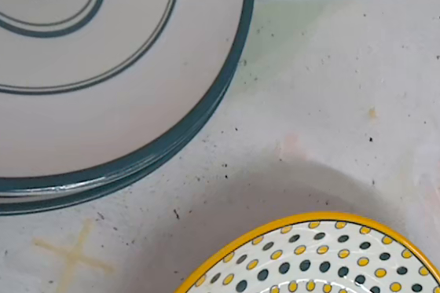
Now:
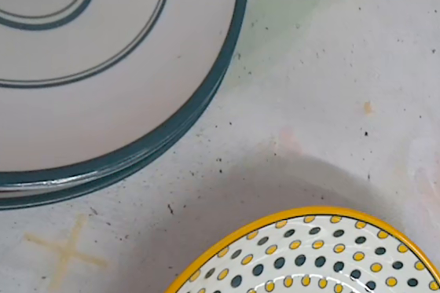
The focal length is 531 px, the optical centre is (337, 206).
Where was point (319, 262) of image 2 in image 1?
[323, 267]
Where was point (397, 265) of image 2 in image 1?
[401, 270]
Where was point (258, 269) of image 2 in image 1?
[263, 274]
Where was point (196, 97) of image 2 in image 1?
[202, 104]
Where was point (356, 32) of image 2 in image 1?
[361, 39]
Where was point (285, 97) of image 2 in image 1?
[290, 103]
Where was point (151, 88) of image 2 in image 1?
[158, 94]
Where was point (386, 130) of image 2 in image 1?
[390, 135]
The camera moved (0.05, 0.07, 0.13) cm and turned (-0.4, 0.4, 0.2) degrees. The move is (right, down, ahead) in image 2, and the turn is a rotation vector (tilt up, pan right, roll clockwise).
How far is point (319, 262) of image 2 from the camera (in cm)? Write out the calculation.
In image 1: (323, 267)
Lens distortion: small
Corrected for the turn = (323, 267) rotated by (0.4, -0.4, -0.2) degrees = (320, 263)
Disparity in x = 320 - 319 = 1 px, too small to triangulate
Depth by eye: about 28.4 cm
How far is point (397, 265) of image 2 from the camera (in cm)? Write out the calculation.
In image 1: (401, 270)
Lens distortion: small
Corrected for the turn = (401, 270) rotated by (0.4, -0.4, -0.2) degrees = (397, 266)
Disparity in y = 266 - 265 = 1 px, too small to triangulate
Depth by eye: about 29.6 cm
